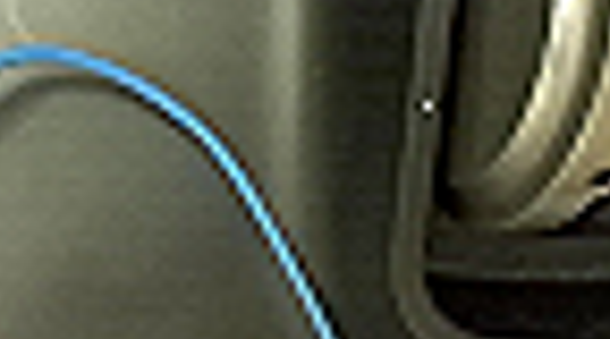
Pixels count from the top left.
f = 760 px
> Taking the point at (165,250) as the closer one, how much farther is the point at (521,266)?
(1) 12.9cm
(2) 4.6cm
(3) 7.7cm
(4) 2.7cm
(3) 7.7cm
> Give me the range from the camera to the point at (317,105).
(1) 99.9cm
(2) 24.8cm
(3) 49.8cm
(2) 24.8cm
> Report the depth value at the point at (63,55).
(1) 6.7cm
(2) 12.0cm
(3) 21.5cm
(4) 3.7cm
(3) 21.5cm
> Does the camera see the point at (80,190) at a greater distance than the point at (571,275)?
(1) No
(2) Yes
(1) No
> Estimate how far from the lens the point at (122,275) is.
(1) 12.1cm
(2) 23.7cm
(2) 23.7cm
